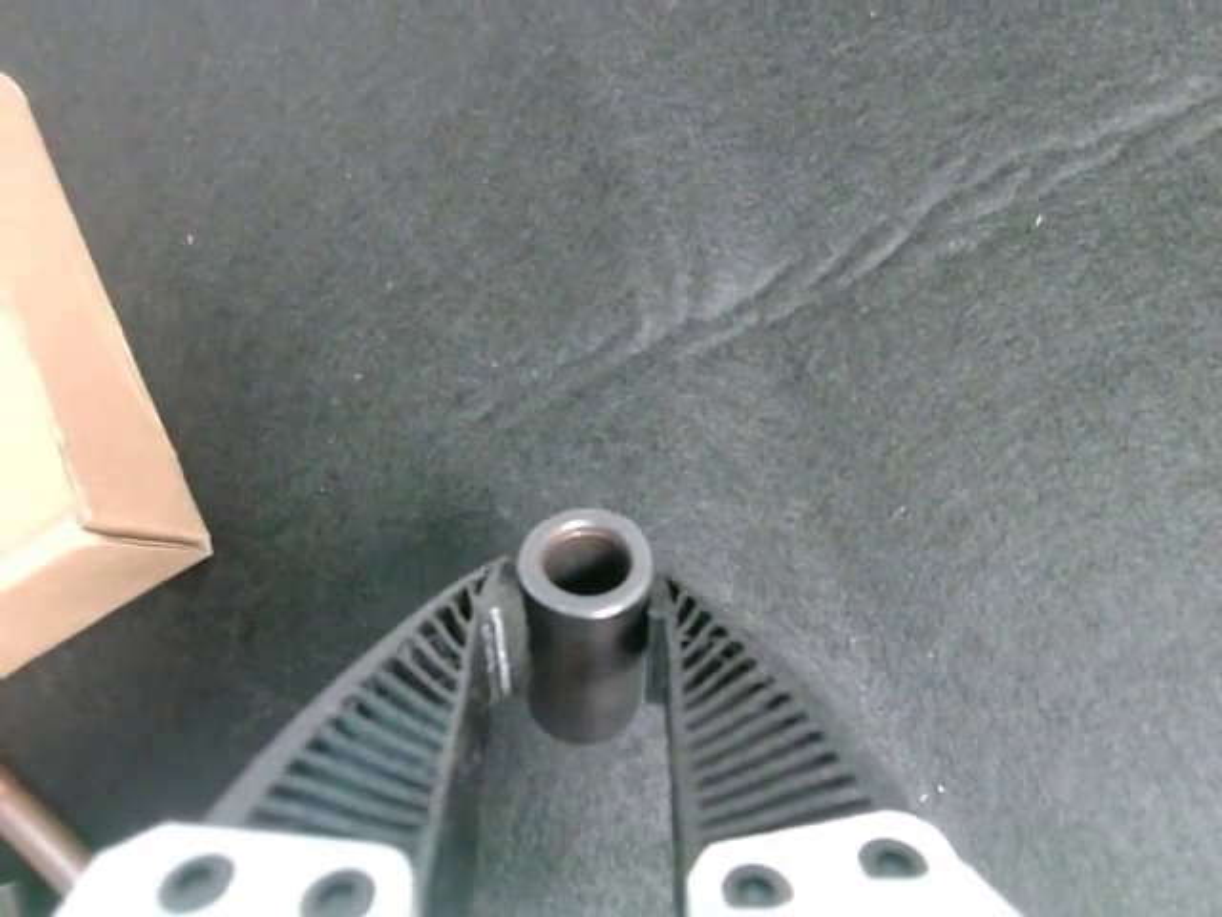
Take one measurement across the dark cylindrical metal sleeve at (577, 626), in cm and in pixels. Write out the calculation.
True size ~ 1.7 cm
Edge pixels: (529, 626), (646, 626)
Size in pixels = 646 - 529 = 117 px
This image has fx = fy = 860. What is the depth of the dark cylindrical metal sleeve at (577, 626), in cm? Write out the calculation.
Distance from the camera = focal length * true size / size in pixels = 860 * 1.7 / 117 = 12.5 cm
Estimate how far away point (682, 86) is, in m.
0.21
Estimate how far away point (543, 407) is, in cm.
20.0
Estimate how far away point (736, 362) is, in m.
0.20
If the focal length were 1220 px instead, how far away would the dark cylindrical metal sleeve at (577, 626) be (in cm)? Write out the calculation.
Distance from the camera = focal length * true size / size in pixels = 1220 * 1.7 / 117 = 17.7 cm
